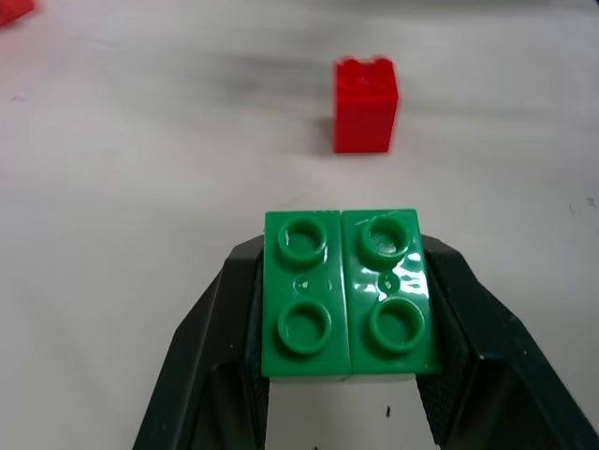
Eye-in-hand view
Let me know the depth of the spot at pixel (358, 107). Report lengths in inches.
6.9in
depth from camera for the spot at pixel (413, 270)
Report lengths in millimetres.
75mm
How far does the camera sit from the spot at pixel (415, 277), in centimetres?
7.4cm
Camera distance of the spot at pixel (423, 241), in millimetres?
85mm
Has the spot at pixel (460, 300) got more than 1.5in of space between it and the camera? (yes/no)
Yes
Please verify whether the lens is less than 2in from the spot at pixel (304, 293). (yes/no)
No
